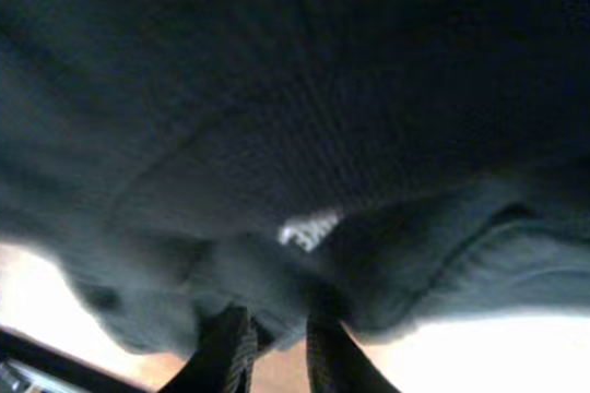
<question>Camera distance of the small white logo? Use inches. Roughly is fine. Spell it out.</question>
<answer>Five inches.</answer>
